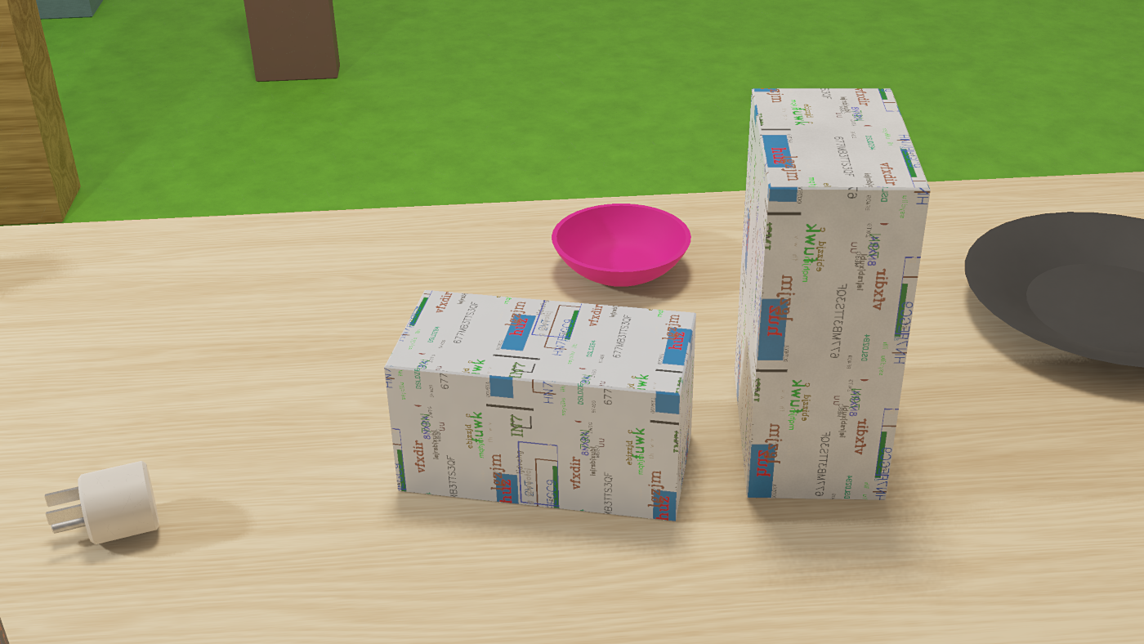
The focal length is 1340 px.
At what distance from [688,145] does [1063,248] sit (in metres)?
2.10

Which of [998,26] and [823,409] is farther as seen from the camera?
[998,26]

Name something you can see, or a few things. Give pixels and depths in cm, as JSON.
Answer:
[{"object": "bowl", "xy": [621, 243], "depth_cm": 80.4}, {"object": "box", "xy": [825, 290], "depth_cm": 55.1}]

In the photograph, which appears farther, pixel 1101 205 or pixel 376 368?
pixel 1101 205

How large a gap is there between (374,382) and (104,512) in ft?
0.53

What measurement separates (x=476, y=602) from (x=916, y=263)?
22.9 cm

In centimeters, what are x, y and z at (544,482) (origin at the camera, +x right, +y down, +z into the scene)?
(-1.2, 7.2, 60.2)

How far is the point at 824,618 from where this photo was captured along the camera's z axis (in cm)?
55.0

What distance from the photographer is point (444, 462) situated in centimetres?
60.6

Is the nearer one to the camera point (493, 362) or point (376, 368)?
point (493, 362)

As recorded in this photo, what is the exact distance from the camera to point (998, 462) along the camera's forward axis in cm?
63.3

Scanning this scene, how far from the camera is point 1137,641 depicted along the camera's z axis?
536 millimetres

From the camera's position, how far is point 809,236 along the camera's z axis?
538 millimetres

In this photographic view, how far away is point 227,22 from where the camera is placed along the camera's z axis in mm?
3523

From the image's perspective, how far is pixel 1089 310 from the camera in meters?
0.73

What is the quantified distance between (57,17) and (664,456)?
134.20 inches

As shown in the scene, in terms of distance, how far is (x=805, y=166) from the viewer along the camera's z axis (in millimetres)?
541

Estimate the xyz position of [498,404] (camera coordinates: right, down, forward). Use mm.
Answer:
(-32, 36, 583)
